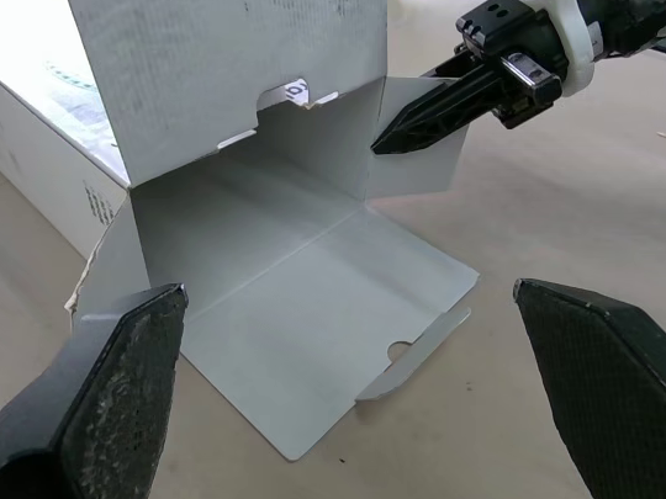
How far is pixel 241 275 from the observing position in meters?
0.249

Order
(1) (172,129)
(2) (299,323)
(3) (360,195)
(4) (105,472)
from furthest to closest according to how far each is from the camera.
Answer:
(3) (360,195), (2) (299,323), (1) (172,129), (4) (105,472)

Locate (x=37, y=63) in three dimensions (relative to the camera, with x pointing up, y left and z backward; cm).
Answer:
(8.9, 14.2, -23.2)

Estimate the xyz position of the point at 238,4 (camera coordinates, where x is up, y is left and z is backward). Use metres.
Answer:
(0.086, 0.033, -0.171)

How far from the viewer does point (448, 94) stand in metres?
0.256

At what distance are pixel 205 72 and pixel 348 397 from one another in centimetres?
13.8

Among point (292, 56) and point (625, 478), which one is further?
point (292, 56)

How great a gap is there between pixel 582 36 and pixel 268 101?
156mm

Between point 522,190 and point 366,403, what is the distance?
8.03 inches

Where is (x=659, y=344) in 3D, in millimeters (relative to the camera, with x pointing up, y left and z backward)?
(-13, -46, -67)

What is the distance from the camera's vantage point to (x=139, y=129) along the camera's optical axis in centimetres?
15.7

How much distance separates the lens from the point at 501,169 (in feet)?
1.148

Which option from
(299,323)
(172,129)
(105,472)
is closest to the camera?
(105,472)

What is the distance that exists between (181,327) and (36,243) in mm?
205

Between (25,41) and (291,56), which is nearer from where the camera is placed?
(291,56)

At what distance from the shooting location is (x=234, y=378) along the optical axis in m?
0.204

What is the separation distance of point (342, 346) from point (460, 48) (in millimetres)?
180

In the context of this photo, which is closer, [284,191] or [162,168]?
[162,168]

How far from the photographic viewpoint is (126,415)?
2.70 inches

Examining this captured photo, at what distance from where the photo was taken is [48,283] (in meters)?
0.234

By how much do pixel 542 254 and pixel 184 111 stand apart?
0.706 ft

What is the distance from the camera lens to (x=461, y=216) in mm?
304

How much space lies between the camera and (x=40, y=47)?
24.5cm
